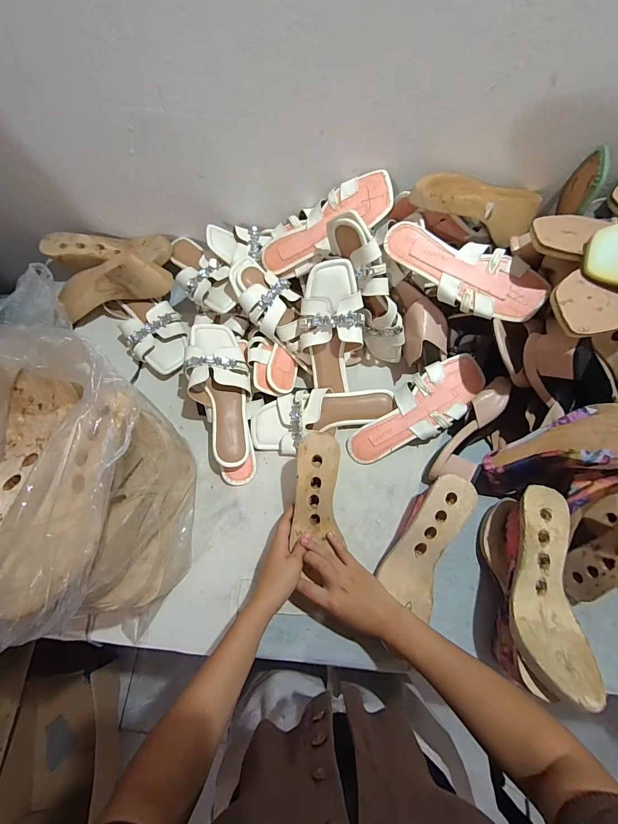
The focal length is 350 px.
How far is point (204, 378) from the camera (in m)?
0.54
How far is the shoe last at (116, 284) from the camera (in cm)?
63.8
